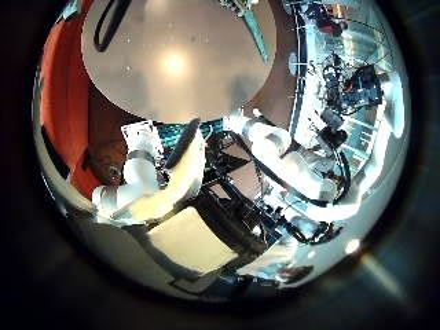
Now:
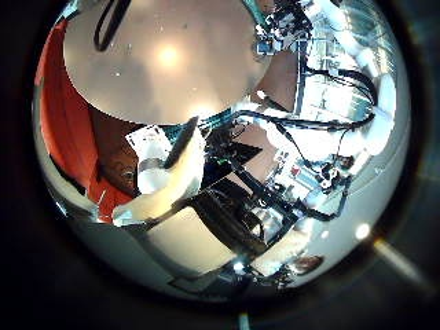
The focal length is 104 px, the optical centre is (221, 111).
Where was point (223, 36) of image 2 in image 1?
[225, 52]
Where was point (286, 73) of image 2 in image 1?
[284, 95]
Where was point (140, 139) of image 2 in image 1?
[134, 132]
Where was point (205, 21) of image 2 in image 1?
[211, 36]
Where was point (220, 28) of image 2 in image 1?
[223, 44]
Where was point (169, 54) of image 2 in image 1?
[176, 60]
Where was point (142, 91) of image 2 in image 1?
[146, 87]
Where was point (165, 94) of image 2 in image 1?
[166, 94]
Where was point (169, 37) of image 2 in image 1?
[178, 46]
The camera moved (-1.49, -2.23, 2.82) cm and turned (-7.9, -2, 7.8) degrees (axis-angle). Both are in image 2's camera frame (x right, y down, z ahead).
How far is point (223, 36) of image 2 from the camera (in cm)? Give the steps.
In image 1: (225, 52)
Lens distortion: too large to triangulate
Estimated depth ≈ 29.7 cm
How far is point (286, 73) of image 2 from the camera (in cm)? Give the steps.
In image 1: (284, 95)
Lens distortion: too large to triangulate
Estimated depth ≈ 204.5 cm
